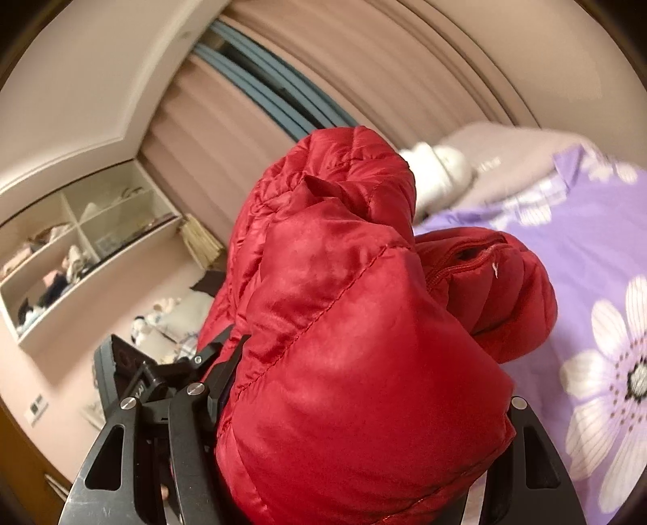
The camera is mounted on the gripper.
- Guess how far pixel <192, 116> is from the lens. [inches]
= 52.5
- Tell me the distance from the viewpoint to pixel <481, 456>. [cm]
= 4.4
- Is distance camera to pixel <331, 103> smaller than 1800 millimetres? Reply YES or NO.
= YES
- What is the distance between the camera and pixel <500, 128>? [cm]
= 68.8
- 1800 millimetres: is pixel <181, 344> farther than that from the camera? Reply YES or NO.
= NO
